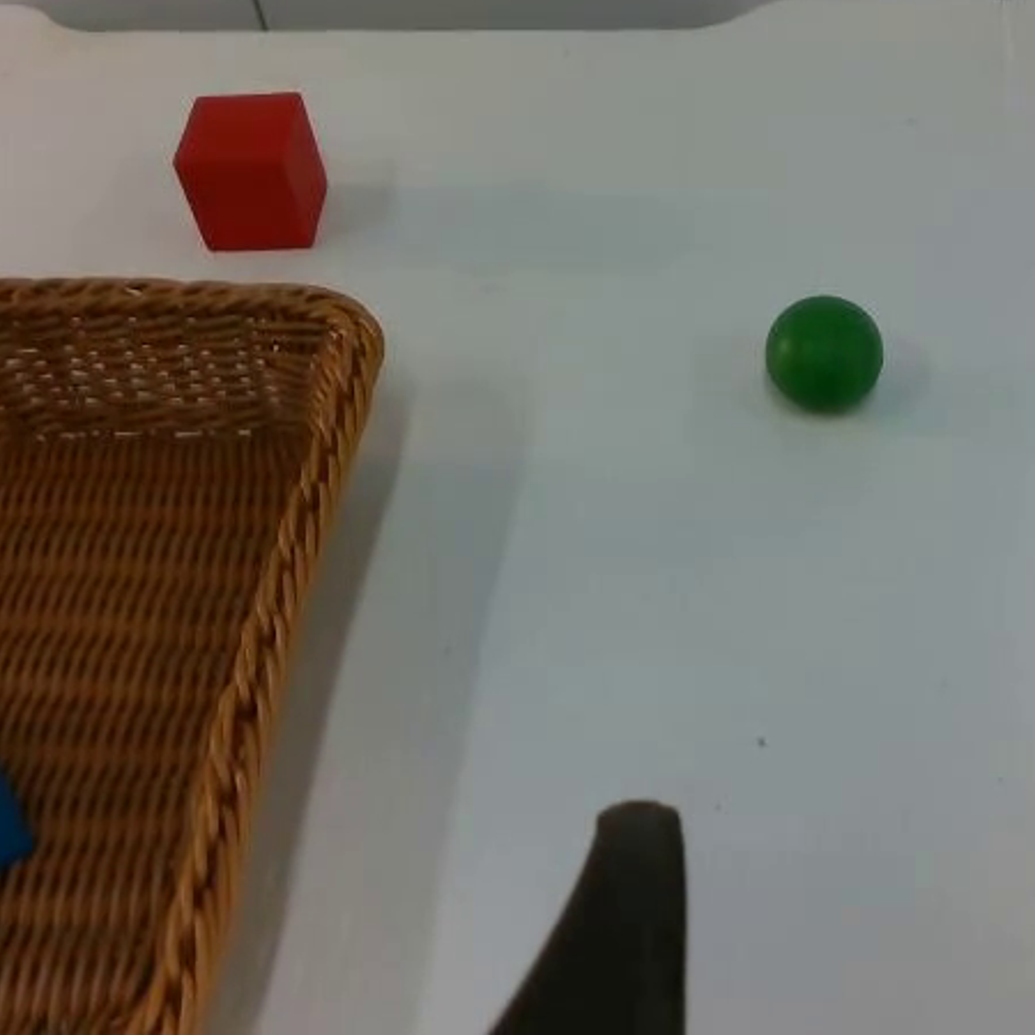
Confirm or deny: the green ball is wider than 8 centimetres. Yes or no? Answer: No
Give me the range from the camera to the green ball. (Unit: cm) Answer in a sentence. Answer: I'd estimate 51.4 centimetres.
